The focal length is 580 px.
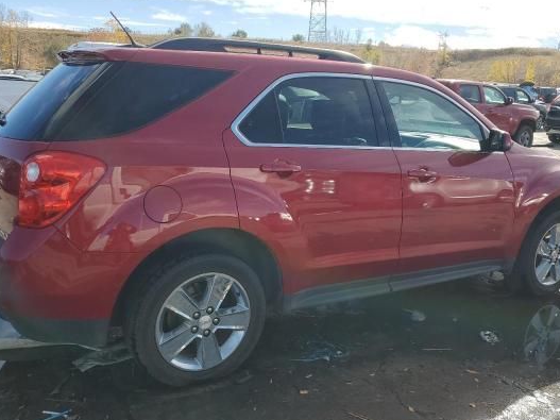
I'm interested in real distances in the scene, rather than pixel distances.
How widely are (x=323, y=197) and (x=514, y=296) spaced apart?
2427 millimetres

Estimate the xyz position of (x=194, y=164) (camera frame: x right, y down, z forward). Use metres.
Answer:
(-0.43, -0.23, 2.95)

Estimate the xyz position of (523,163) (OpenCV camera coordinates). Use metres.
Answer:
(1.87, -0.36, 4.41)

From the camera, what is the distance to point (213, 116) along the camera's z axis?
3092mm

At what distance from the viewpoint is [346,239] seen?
3.51 m

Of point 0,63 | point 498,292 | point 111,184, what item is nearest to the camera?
point 111,184

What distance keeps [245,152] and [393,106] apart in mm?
1238

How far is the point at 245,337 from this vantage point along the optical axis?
3.32 meters

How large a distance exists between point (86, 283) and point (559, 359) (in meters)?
3.03

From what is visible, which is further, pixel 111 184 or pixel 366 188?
pixel 366 188

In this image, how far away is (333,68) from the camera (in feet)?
11.9

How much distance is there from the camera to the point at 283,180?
3.20 m

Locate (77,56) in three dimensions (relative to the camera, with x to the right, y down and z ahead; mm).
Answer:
(-1112, -838, 3169)

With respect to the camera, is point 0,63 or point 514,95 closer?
point 514,95

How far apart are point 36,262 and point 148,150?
746 millimetres

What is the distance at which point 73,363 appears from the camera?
342 cm

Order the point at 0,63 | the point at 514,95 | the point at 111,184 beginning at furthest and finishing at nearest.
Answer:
the point at 0,63, the point at 514,95, the point at 111,184

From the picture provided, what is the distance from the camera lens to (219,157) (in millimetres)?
3025

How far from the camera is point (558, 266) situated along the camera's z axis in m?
4.87

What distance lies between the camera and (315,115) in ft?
11.4

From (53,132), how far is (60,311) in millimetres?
867

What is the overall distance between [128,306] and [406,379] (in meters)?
1.69

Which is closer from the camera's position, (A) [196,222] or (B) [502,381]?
(A) [196,222]
